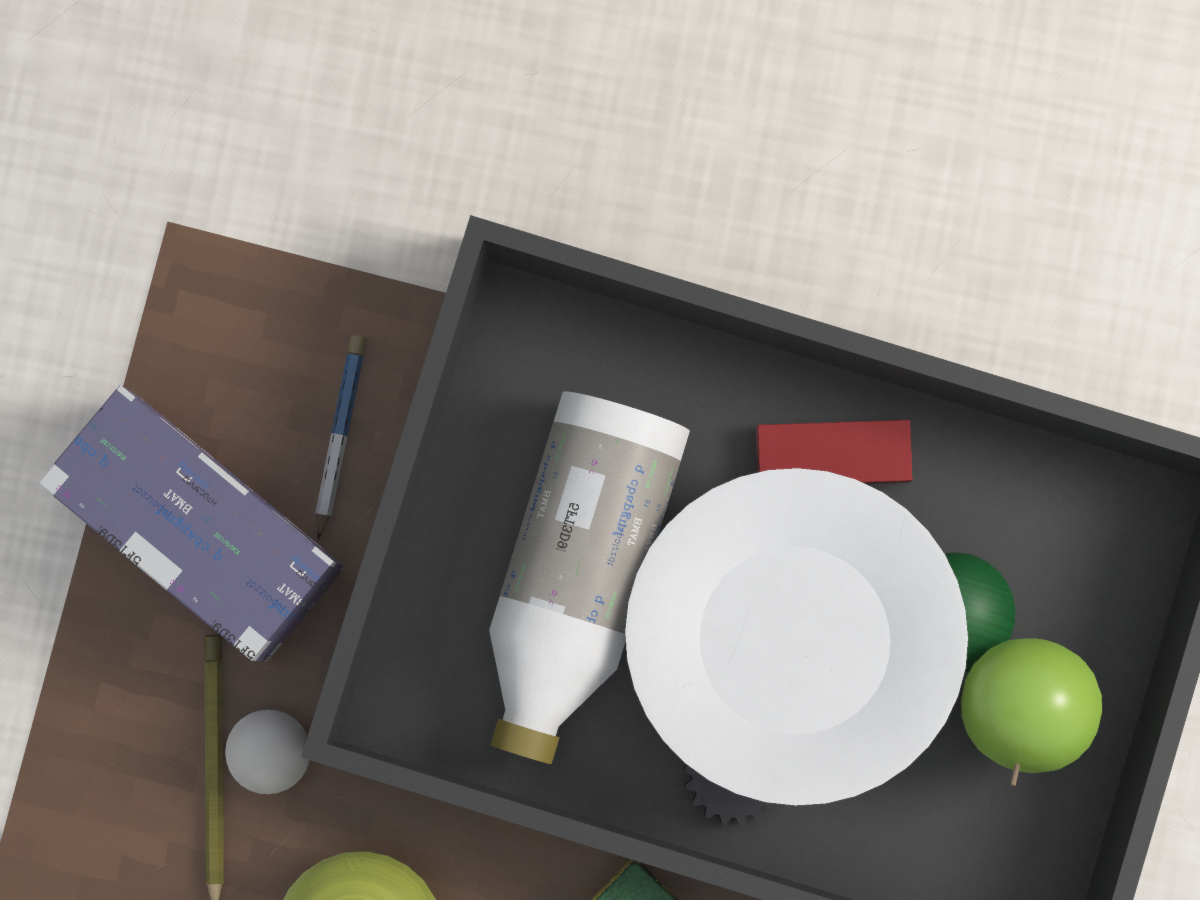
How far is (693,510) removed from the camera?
150.5cm

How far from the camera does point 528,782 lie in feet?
5.071

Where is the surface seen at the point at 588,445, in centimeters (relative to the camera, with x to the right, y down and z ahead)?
(-0.5, -0.2, 149.7)

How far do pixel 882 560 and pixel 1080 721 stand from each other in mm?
118

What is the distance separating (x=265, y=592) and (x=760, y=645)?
229mm

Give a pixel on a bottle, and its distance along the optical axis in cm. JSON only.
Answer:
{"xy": [578, 563], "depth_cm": 149.1}

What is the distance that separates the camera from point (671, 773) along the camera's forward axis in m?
1.546

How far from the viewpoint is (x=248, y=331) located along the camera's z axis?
1564 millimetres

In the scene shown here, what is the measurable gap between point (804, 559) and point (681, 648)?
72 mm

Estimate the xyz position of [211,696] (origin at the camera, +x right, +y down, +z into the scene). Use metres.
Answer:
(-0.185, 0.117, 1.543)

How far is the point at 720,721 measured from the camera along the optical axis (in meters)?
1.489

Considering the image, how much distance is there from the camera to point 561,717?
4.950 feet

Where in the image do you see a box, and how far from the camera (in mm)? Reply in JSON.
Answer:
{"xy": [191, 525], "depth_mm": 1483}

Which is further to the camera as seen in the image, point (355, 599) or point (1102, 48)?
point (1102, 48)

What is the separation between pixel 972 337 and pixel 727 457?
13.2 centimetres

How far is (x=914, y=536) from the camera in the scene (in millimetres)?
1503

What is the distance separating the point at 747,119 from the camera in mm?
1573
